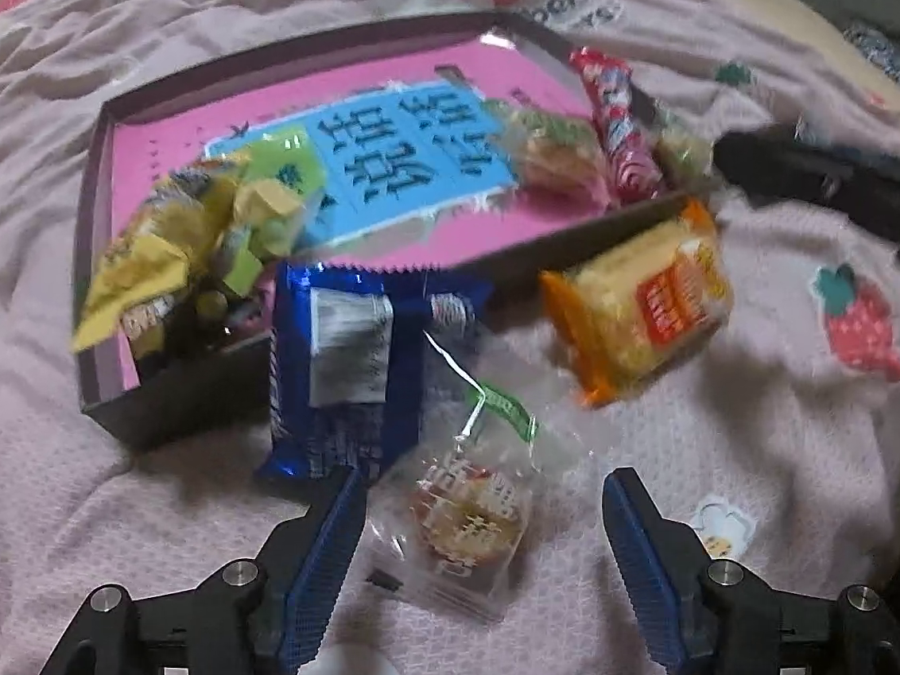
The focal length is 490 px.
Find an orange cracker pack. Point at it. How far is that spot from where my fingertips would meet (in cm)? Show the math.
Where the fingertips would meet: pixel (487, 477), depth ≈ 13.1 cm
Orange cracker pack: pixel (646, 302), depth ≈ 17.4 cm
Forward = object depth - fingertip depth = 17.4 - 13.1 = 4.3 cm
Right of the fingertips ≈ 5.8 cm
Down from the fingertips ≈ -5.2 cm
Total distance = sqrt(forward^2 + right^2 + down^2) = sqrt(4.3^2 + 5.8^2 + (-5.2)^2) = 8.9 cm
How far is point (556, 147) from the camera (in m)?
0.211
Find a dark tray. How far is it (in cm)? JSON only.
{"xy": [197, 385], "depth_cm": 13.1}
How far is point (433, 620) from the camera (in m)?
0.127
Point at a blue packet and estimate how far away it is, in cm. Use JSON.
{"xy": [348, 362], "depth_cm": 12.3}
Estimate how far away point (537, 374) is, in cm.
17.8
